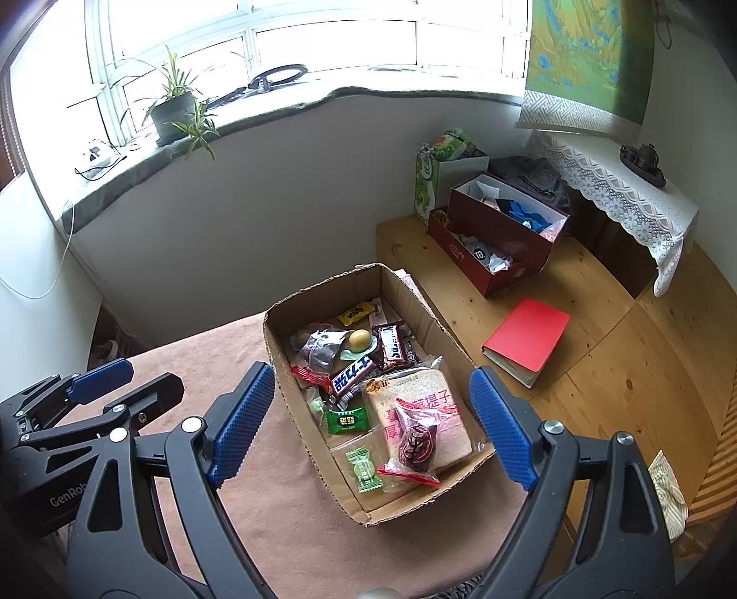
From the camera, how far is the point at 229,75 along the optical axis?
0.913 metres

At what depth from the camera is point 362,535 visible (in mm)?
206

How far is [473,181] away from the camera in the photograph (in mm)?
758

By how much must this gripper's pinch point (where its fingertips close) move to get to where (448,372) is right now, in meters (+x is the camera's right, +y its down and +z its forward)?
(0.080, 0.048, 0.147)

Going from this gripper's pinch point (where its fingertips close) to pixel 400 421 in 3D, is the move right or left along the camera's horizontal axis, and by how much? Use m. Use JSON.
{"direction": "right", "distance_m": 0.028}

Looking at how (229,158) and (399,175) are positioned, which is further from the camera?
(399,175)

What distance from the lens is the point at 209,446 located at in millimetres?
64

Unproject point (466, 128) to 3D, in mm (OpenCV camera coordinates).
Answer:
(314, -527, 776)

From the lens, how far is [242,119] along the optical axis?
532 mm

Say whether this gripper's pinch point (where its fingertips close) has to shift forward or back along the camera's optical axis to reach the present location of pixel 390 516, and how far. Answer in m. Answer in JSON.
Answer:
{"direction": "forward", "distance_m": 0.048}

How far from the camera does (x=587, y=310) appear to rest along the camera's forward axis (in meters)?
0.654

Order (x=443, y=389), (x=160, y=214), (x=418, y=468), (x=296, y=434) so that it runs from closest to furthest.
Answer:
(x=418, y=468)
(x=443, y=389)
(x=296, y=434)
(x=160, y=214)

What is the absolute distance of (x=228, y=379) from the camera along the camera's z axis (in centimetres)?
33.1

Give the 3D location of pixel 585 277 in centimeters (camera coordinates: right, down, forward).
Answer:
(71.0, -4.4, 73.8)

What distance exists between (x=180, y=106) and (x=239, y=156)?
0.743 feet

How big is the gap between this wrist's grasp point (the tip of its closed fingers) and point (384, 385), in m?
0.156

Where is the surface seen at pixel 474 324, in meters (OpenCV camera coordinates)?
(0.255, 0.082, 0.660)

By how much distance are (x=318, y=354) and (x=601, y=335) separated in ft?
2.518

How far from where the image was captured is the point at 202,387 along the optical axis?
322 mm

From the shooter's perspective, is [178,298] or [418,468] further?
[178,298]

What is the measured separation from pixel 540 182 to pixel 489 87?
1.344 feet

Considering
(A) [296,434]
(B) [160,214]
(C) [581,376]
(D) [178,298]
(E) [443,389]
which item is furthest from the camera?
(D) [178,298]

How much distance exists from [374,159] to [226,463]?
81.4 centimetres

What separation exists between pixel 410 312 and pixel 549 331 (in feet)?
1.441

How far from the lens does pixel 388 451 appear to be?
241 mm

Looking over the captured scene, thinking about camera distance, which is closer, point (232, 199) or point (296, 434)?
point (296, 434)

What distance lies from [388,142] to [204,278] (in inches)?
27.29
